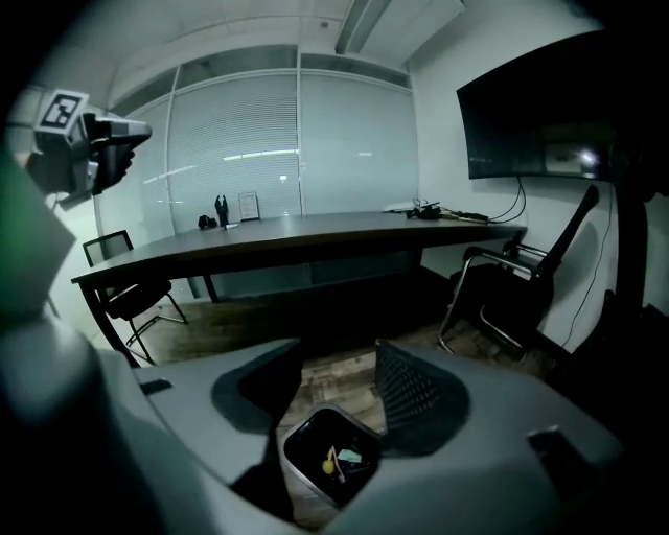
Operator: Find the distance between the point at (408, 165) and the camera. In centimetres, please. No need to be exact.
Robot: 149cm.
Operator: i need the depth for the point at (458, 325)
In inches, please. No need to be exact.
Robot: 38in.
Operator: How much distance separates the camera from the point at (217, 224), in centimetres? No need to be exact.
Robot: 122cm.
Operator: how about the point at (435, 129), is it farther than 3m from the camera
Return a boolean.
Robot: False
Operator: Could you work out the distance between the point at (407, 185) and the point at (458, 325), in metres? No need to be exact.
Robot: 1.46m.
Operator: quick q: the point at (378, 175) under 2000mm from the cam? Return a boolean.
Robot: True
